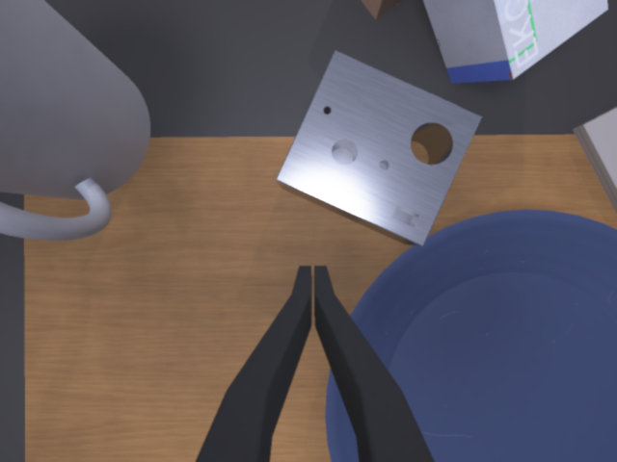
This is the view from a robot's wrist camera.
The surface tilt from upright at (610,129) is 90 deg.
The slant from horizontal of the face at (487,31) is 90 deg.
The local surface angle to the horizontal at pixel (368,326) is 24 deg.
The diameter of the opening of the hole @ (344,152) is 1.4 cm.
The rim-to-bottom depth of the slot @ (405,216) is 1.0 cm.
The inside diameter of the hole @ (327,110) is 0.4 cm.
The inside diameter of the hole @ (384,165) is 0.5 cm.
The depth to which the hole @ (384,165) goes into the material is 0.5 cm.
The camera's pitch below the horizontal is 90 deg.
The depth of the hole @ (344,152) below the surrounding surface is 1.8 cm.
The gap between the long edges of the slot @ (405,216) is 0.7 cm.
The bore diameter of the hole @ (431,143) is 2.3 cm.
